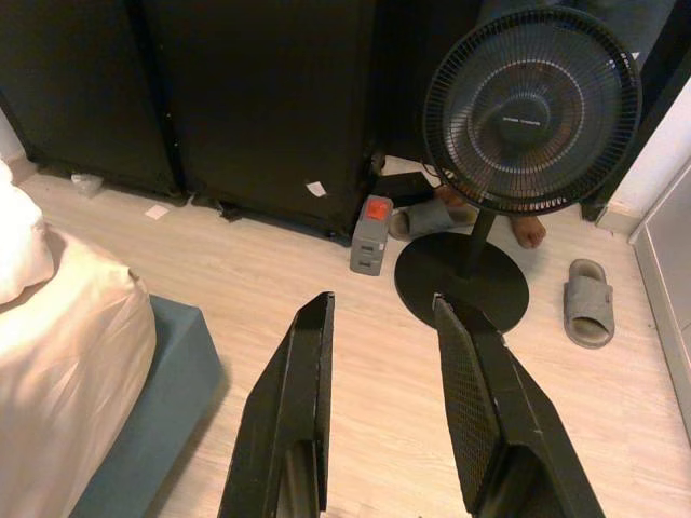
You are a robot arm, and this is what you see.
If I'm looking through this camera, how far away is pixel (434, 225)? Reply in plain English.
Pixel (434, 225) sits about 117.4 cm away.
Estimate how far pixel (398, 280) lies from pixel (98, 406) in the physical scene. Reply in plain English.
About 73.1 cm apart.
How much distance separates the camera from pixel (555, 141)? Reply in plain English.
That's 74.2 cm.
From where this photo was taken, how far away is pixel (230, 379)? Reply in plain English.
I'd say 87.4 cm.
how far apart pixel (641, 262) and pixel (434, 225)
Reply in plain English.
About 55.2 cm, straight-line.
